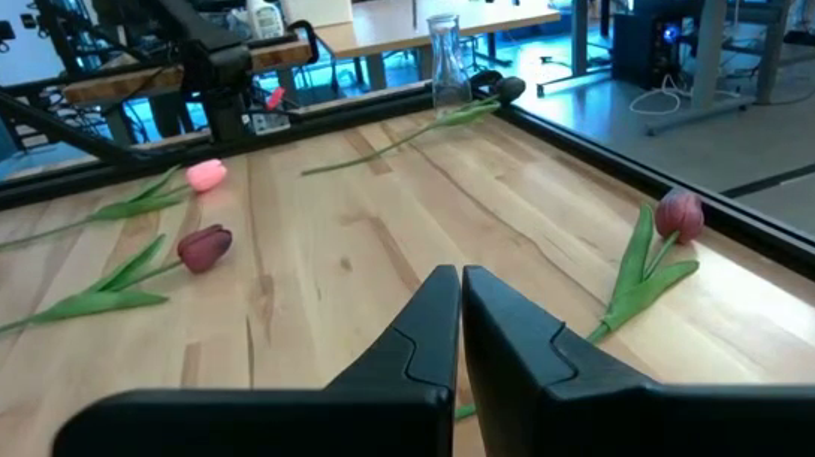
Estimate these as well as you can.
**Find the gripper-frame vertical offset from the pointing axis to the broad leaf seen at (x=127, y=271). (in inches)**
5.8 down

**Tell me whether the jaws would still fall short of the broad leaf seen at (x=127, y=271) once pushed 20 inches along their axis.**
no

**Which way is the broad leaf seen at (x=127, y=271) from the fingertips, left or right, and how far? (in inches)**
10.7 to the left

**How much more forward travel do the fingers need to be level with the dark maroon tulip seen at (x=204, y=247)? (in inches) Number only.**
11.3

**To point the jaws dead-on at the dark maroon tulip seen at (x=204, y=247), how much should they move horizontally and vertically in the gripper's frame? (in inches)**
7.9 to the left, 4.9 down

